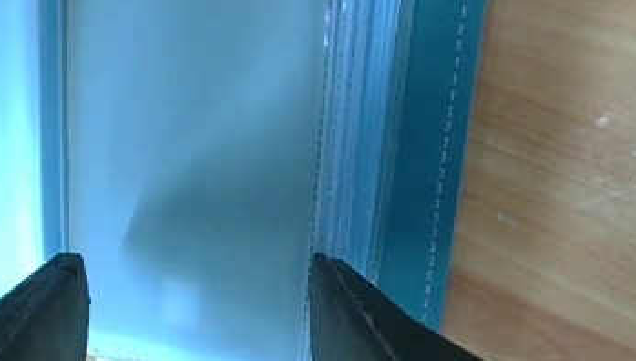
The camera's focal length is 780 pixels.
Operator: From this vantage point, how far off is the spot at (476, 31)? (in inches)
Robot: 5.7
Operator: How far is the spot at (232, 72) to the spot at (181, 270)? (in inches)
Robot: 1.7
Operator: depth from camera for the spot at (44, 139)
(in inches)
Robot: 6.3
